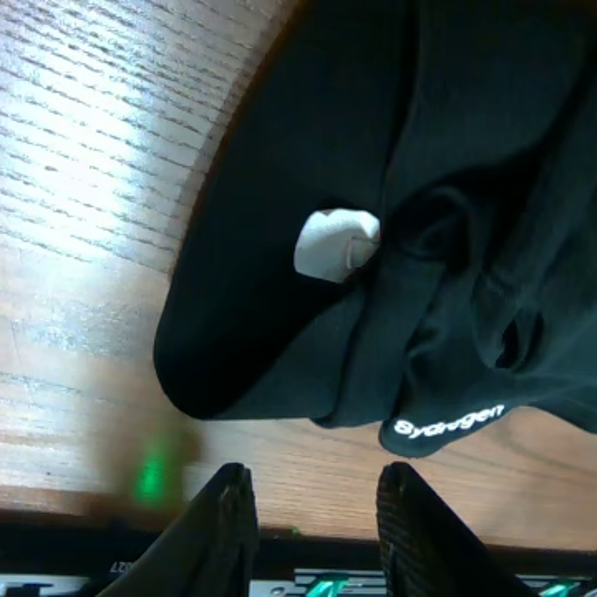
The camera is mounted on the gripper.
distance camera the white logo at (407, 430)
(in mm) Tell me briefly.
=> Relative to the camera, the white logo at (407, 430) sits at a depth of 213 mm.
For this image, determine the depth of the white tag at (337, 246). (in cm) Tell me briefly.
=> The white tag at (337, 246) lies at roughly 17.2 cm from the camera.
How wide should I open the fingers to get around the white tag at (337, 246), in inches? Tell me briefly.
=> For the white tag at (337, 246), the width is 1.0 in.
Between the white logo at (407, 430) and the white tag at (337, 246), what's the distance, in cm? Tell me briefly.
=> The distance from the white logo at (407, 430) to the white tag at (337, 246) is 8.5 cm.
